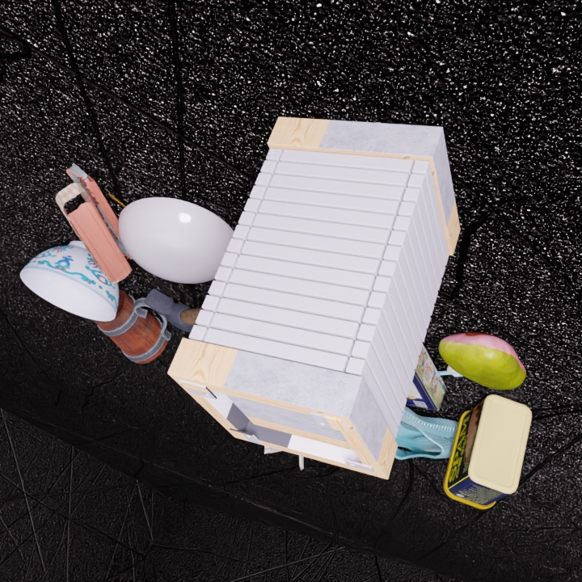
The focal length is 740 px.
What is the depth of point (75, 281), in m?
1.027
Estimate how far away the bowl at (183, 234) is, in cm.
87.8
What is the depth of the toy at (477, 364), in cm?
87.4
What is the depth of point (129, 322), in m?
1.149
